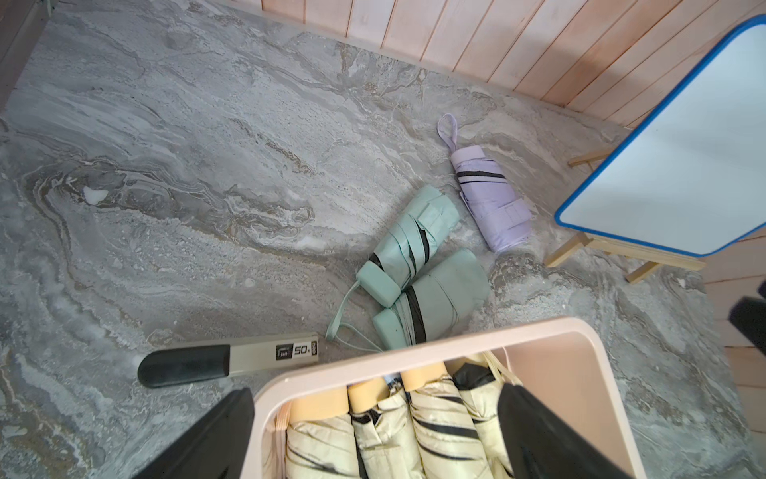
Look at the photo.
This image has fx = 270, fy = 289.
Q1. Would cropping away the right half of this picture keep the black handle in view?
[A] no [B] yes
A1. B

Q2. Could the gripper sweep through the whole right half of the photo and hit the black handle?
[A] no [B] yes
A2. A

